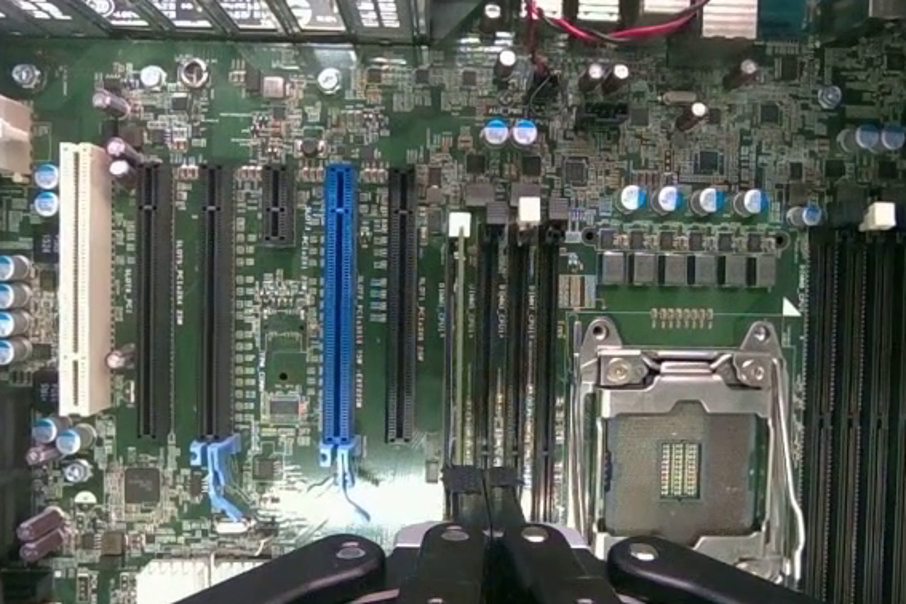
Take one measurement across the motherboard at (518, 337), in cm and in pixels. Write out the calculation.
True span: about 27.0 cm
Endpoints: (13, 343), (805, 335)
Apparent span = sqrt((805 - 13)^2 + (343 - 335)^2) = 792 px
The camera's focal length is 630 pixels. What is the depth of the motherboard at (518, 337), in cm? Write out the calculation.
Distance = focal length * true span / apparent span = 630 * 27.0 / 792 = 21.5 cm
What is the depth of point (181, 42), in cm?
21.0
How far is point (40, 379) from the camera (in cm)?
20.9
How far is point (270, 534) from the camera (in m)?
0.214
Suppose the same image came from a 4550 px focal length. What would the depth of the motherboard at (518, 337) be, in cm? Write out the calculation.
Distance = focal length * true span / apparent span = 4550 * 27.0 / 792 = 155.1 cm
